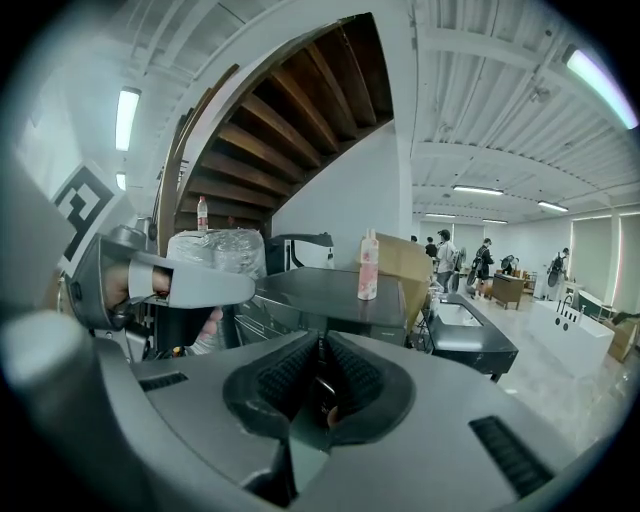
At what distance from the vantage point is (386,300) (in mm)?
433

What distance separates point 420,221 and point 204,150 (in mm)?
4985

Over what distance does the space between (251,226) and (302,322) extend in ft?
6.74

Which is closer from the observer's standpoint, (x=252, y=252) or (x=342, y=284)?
(x=342, y=284)

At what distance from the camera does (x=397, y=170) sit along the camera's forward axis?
1486mm

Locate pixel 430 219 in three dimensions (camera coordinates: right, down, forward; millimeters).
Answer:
(3187, -1157, 3903)

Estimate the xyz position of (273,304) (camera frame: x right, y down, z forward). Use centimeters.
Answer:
(-14.4, 13.3, 40.9)

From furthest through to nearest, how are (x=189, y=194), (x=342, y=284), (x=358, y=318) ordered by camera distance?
(x=189, y=194)
(x=342, y=284)
(x=358, y=318)

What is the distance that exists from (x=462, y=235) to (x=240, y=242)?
5442 mm

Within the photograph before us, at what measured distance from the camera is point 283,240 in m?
1.45

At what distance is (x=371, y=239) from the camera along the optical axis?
426 millimetres

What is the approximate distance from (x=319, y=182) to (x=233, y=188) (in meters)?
1.01

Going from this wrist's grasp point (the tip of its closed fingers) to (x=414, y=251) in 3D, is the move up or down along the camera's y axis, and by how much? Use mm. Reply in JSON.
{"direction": "up", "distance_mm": 103}

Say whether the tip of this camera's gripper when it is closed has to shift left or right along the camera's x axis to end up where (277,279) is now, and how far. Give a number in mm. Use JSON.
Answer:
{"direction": "left", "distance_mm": 201}

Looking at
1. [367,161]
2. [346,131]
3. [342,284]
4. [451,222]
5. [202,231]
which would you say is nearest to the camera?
[342,284]

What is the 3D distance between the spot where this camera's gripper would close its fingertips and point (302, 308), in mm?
286

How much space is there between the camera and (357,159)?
158.4cm

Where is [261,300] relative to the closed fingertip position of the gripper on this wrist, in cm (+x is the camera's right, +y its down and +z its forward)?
(-18.4, 7.7, 32.7)

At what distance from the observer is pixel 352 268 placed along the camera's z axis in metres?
1.77

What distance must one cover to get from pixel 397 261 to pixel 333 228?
0.96 meters

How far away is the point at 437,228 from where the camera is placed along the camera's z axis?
3.87 m

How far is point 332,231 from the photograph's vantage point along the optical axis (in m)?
1.80

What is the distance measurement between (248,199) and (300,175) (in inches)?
27.21

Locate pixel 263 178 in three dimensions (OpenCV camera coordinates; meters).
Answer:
(-0.658, -0.867, 1.469)

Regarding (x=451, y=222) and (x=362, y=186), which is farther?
(x=451, y=222)

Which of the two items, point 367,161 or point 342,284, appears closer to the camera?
point 342,284

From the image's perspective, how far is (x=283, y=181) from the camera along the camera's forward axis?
5.753ft
